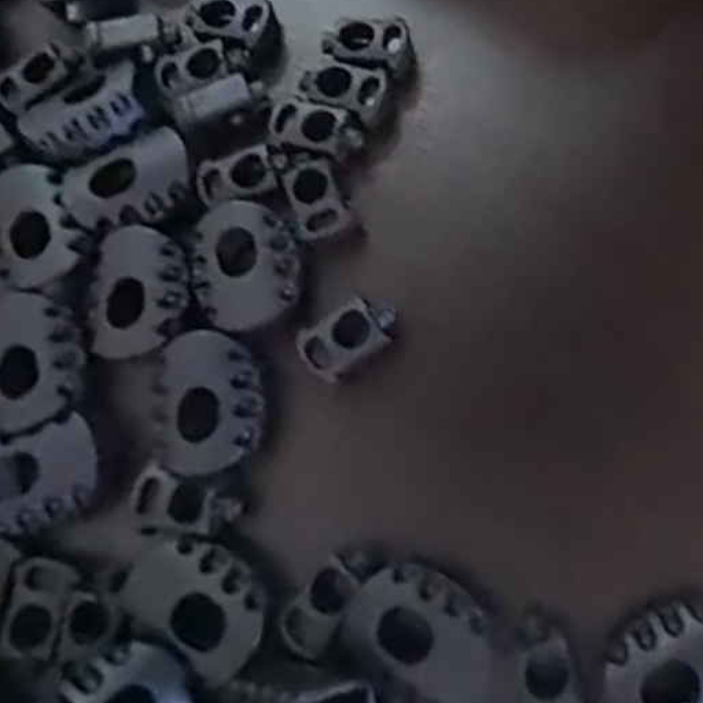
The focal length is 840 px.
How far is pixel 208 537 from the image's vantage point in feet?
0.462

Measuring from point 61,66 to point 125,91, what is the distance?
0.017 m

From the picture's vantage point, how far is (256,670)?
0.135m

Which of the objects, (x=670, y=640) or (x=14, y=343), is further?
(x=14, y=343)

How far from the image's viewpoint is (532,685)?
0.417ft

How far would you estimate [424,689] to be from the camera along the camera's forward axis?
12.9cm

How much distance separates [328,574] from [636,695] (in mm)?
47

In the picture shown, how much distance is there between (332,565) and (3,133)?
0.093 metres

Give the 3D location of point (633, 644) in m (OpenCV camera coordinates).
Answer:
(0.041, 0.041, 0.124)

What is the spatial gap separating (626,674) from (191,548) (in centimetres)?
6.6

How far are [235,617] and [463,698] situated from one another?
35 mm

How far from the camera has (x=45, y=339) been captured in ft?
0.491

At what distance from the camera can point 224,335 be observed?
0.469ft

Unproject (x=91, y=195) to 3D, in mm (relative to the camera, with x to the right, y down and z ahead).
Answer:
(-43, -28, 152)

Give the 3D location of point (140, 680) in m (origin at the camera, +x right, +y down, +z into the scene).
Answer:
(-0.027, 0.043, 0.135)

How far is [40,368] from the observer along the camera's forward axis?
14.9cm

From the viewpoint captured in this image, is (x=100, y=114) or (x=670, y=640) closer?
(x=670, y=640)

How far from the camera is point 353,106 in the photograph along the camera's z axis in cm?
14.5

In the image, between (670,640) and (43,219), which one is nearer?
(670,640)

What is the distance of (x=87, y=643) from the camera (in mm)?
144

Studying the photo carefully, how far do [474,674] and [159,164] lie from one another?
94 millimetres
